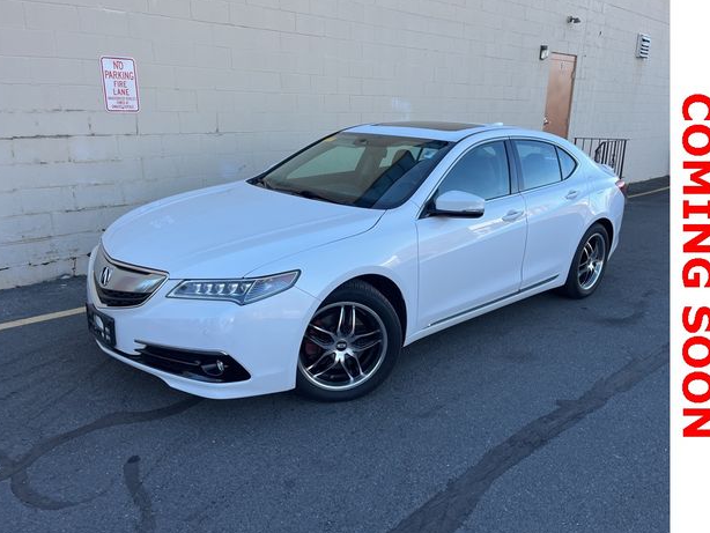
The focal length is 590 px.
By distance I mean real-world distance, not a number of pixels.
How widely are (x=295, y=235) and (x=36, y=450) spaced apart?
1727 millimetres

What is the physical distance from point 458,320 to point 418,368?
0.44 metres

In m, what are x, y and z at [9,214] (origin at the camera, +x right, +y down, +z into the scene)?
(-3.12, -0.47, 5.33)

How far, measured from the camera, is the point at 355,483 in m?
2.81

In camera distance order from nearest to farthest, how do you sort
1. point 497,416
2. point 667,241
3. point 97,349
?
point 497,416 → point 97,349 → point 667,241

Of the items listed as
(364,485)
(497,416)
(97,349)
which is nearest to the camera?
(364,485)

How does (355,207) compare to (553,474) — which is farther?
(355,207)

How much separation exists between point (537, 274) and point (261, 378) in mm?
2621

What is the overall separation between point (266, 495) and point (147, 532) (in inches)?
20.8

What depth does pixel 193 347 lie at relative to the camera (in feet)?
9.72

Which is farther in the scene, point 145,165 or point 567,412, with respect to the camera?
point 145,165

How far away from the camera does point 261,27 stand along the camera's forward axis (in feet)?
21.7

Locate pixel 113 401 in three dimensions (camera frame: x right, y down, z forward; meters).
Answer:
(-1.41, 0.79, 3.42)

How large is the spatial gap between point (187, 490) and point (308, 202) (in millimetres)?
1926

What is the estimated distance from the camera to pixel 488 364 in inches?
161

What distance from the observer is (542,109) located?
1156cm

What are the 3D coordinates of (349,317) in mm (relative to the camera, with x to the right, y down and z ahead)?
(-30, 295, 3412)

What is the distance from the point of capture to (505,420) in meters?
3.39

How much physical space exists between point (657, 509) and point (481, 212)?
6.20ft

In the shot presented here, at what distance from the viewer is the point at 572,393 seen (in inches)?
147

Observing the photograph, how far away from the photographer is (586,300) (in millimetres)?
5541

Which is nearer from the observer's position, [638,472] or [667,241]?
[638,472]

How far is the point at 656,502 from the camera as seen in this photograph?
8.99 feet
